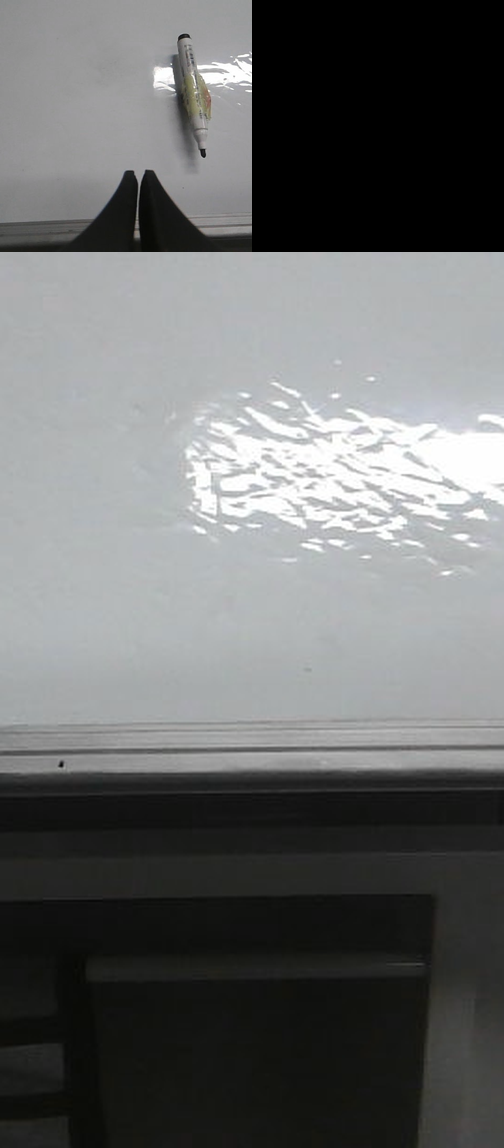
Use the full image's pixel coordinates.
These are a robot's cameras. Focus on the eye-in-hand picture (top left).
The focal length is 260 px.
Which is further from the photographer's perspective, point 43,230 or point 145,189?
point 43,230

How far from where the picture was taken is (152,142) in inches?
10.18

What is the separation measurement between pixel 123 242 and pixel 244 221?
20.6 cm

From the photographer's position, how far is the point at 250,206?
0.24 m

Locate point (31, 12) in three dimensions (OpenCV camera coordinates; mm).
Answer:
(-109, -132, 304)

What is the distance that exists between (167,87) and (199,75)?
3.7 centimetres

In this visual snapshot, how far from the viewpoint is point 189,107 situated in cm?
24.6

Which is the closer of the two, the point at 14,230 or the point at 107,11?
the point at 14,230

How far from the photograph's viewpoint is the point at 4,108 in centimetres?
27.0

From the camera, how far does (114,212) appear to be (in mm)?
80

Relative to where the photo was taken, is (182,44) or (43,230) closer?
(43,230)

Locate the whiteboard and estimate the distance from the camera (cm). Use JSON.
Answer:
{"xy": [65, 105], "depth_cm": 27.1}

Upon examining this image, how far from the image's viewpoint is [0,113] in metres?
0.27

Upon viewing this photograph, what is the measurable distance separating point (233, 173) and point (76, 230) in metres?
0.15

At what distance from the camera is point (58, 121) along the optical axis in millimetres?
266

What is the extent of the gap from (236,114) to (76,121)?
165 mm

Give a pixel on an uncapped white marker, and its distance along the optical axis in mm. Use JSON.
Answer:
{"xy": [194, 92], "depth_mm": 246}

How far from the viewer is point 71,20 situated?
0.988ft

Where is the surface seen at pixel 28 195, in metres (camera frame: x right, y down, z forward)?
(-0.089, 0.063, 0.245)
